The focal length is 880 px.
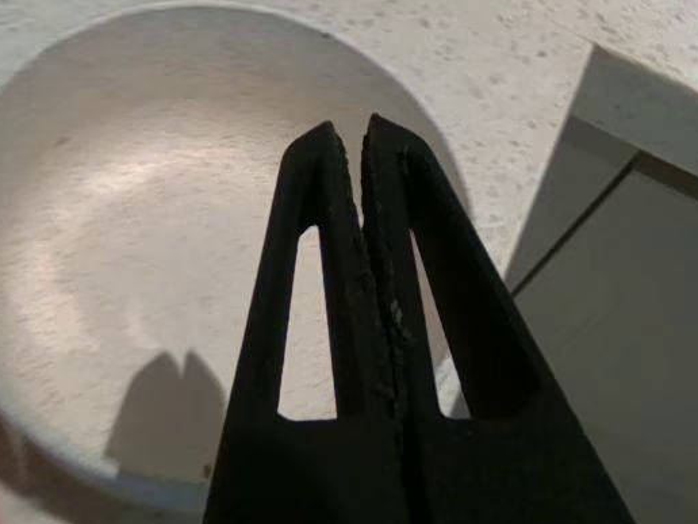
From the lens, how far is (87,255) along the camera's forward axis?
23.3cm

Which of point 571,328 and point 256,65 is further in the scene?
point 571,328

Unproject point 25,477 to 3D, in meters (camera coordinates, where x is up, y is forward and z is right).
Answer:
(-0.051, 0.207, -0.077)

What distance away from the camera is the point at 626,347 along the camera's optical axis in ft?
1.625

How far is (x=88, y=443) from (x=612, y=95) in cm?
21.8

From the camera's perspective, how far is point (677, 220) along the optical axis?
0.393 m

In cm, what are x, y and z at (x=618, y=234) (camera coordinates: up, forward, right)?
(1.3, 41.7, 12.3)

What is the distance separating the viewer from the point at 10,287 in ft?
0.708

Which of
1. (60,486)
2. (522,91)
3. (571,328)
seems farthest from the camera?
(571,328)

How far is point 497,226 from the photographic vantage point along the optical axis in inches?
10.32

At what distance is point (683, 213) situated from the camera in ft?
1.269

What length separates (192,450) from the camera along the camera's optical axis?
8.54 inches

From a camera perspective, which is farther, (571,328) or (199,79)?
(571,328)

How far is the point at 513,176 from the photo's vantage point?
273 mm

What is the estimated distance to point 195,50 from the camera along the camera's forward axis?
21.6cm

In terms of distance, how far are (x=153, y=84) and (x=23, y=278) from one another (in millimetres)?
60

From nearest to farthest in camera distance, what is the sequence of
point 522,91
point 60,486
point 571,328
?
point 60,486
point 522,91
point 571,328

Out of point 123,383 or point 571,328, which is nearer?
point 123,383

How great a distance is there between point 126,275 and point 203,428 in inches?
1.80

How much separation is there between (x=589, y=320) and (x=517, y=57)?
22.6 centimetres

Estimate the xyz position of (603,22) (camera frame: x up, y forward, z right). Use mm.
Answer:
(84, 310, 89)

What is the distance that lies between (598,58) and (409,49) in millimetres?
71

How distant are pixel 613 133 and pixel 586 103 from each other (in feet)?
0.053
